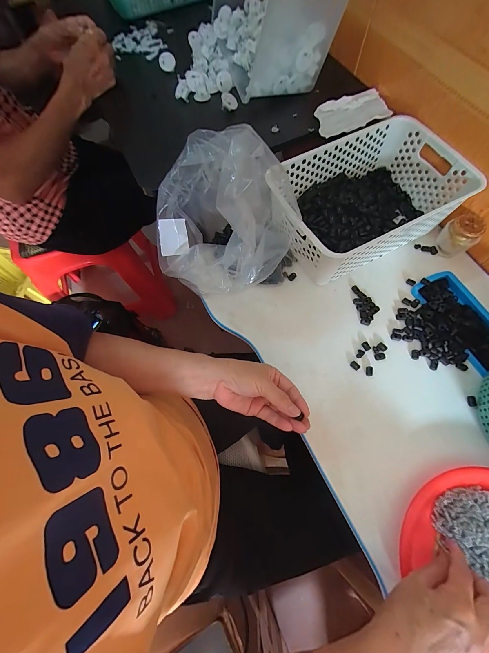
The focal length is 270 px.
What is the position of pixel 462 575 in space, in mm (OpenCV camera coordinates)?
(227, 260, 284)

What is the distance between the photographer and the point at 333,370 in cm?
44.0

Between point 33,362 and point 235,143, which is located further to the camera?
point 235,143

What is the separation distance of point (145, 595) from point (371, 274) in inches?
20.67

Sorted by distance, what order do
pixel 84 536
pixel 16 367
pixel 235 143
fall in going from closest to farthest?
pixel 84 536
pixel 16 367
pixel 235 143

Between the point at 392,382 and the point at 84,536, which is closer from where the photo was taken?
the point at 84,536

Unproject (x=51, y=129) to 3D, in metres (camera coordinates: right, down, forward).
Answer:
(-0.436, -0.444, 0.615)

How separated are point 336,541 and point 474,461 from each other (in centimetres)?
25.6

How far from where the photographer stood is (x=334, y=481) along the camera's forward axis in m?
0.373

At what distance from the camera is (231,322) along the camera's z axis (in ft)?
1.566

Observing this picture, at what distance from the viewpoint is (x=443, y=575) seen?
291 millimetres

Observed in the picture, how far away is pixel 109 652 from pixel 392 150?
79.9cm

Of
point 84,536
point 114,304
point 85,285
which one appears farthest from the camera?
point 85,285

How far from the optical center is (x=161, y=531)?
0.792ft

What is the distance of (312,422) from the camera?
1.325 feet

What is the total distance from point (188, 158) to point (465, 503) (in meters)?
0.618

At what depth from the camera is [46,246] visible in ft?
2.464

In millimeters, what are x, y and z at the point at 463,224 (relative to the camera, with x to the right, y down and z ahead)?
(385, -179, 478)

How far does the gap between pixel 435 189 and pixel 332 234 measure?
22.7 cm

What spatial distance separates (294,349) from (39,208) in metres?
0.698

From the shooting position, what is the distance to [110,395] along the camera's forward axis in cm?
26.8

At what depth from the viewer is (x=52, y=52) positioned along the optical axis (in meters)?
0.641
